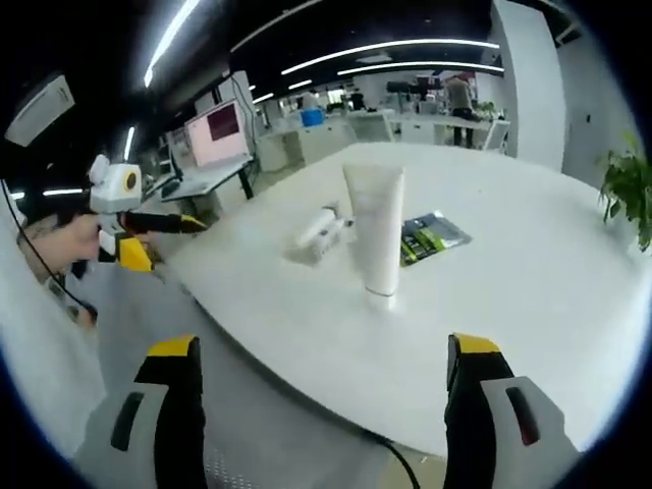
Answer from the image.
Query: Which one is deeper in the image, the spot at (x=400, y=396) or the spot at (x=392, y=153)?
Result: The spot at (x=392, y=153), by depth.
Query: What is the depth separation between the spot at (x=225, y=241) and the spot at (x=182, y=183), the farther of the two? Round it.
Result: Looks like 20 cm.
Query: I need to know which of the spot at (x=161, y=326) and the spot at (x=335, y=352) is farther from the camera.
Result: The spot at (x=161, y=326) is the more distant one.
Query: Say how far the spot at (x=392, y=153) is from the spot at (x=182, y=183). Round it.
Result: I get 93 cm.
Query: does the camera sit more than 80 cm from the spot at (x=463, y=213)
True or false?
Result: False.
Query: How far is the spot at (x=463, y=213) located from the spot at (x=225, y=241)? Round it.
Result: It's about 59 cm.
